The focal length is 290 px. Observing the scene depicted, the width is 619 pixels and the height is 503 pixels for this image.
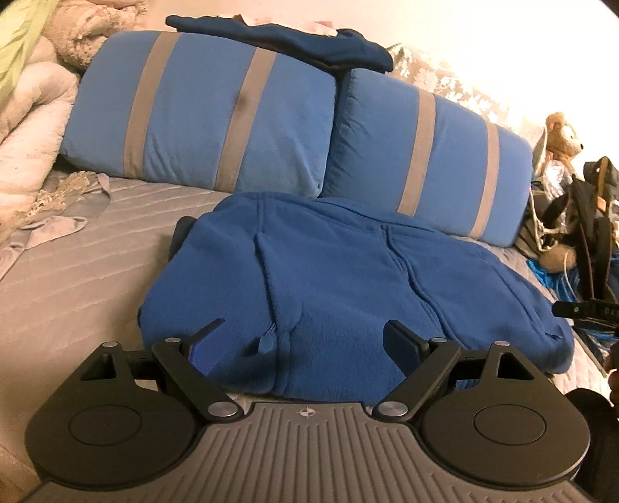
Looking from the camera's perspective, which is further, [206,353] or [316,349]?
[316,349]

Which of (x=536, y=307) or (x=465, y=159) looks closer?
(x=536, y=307)

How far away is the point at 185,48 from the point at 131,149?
0.224 m

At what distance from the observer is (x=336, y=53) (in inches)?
19.62

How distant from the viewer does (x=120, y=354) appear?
0.256 ft

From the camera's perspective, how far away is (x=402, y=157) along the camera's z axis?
555 millimetres

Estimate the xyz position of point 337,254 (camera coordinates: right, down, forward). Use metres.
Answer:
(0.039, -0.004, 0.344)

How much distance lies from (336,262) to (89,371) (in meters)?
0.282

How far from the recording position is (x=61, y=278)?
0.818 ft

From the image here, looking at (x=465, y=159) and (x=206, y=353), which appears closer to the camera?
(x=206, y=353)

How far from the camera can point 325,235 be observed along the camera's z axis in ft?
1.227

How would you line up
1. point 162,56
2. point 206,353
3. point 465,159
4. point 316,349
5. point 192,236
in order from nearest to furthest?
point 206,353 → point 316,349 → point 192,236 → point 162,56 → point 465,159

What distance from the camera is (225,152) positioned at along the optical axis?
0.497 metres

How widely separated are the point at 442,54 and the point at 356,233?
0.731m

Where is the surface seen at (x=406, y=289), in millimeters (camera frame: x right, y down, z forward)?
(120, 38, 329)

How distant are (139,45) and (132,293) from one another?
0.497m

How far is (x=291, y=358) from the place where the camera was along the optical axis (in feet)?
0.586

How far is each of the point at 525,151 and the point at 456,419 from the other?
2.814 feet

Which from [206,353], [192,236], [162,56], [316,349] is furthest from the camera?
[162,56]

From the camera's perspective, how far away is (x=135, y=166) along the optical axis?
468 millimetres

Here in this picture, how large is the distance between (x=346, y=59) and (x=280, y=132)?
22.9cm

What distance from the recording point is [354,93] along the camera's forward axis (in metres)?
0.520

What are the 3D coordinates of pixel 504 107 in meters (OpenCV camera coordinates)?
(0.601, -0.453, 0.631)
